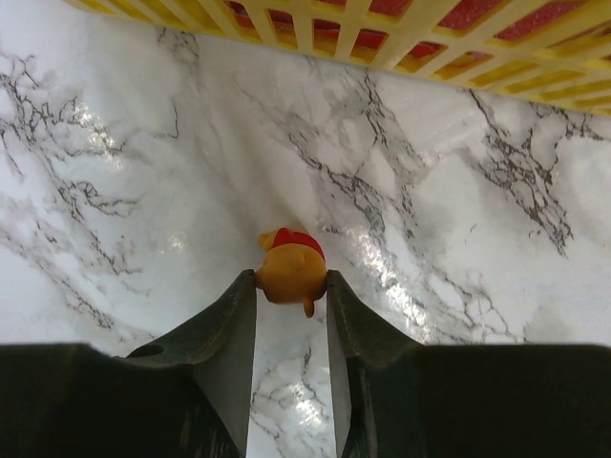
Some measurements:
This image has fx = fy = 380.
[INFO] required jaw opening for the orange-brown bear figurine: 2.5 cm
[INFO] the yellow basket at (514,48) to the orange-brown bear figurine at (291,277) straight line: 9.9 cm
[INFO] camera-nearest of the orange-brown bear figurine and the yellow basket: the yellow basket
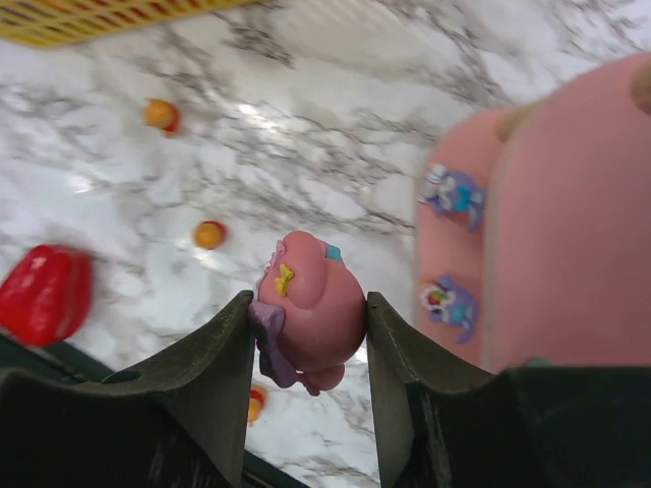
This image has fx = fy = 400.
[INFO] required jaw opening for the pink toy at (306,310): 3.9 cm
